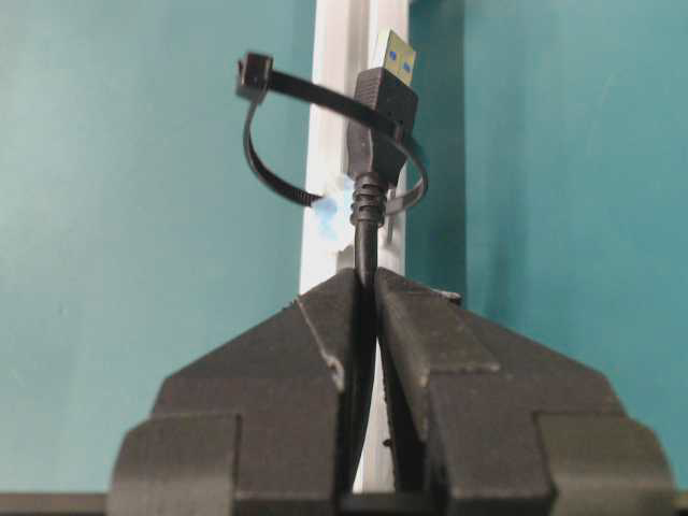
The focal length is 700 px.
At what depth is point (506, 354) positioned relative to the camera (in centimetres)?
8.9

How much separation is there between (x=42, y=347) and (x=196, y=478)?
0.18m

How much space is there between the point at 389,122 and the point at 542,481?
0.377ft

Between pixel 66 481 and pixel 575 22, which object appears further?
pixel 575 22

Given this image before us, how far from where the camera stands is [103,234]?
237mm

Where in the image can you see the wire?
(366, 242)

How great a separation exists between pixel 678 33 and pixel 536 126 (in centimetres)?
6.4

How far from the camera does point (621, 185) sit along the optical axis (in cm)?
22.6

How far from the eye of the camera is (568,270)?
21.8 cm

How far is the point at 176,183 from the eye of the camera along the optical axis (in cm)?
24.3

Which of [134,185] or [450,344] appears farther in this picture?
[134,185]

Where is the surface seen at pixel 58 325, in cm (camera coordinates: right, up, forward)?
(-9.1, -1.8, 22.5)

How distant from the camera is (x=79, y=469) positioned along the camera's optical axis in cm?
20.9

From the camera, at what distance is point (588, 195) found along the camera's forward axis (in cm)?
22.6

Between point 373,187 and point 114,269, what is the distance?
0.359 ft

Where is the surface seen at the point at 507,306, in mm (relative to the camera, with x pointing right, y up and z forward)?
(52, -12, 216)

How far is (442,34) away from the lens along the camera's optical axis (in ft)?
0.82
